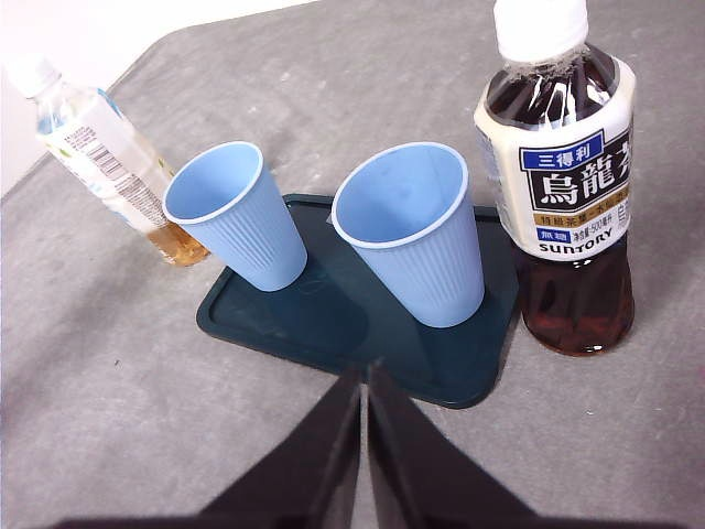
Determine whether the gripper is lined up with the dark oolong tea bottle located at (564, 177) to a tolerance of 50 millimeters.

no

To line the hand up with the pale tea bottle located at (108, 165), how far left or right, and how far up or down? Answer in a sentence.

Move 192 millimeters left and 4 millimeters up.

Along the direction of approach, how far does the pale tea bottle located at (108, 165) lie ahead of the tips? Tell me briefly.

Something like 277 millimeters.

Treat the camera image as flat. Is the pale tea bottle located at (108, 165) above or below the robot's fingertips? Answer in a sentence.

The pale tea bottle located at (108, 165) appears above the robot's fingertips in the camera image.

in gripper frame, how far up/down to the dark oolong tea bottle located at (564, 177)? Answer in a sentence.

Shift 33 millimeters up.

